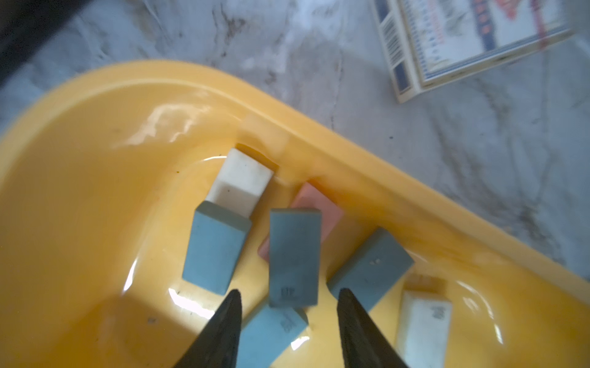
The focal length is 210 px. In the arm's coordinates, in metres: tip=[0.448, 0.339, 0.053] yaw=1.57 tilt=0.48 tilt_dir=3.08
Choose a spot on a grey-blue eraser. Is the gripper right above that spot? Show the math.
Grey-blue eraser: at (293, 258)
Going straight down, the gripper lands at: (292, 296)
Gap right in the image ≈ 0.000 m
Gap up in the image ≈ 0.018 m
Image right, in the arm's axes = (cos(yaw), sin(yaw)) = (cos(1.57), sin(1.57)) = (0.001, 1.000)
Image up, in the arm's axes = (-sin(yaw), cos(yaw)) = (-1.000, 0.001)
Move = gap right * image right + gap up * image up = 0.000 * (0.001, 1.000) + 0.018 * (-1.000, 0.001) = (-0.018, 0.000) m
Goal = tip + move = (0.448, 0.339) + (-0.018, 0.000) = (0.430, 0.339) m
Length of the move = sqrt((-0.018)^2 + 0.000^2) = 0.018 m
Lined up (within 0.02 m)? 0.018 < 0.02, so yes
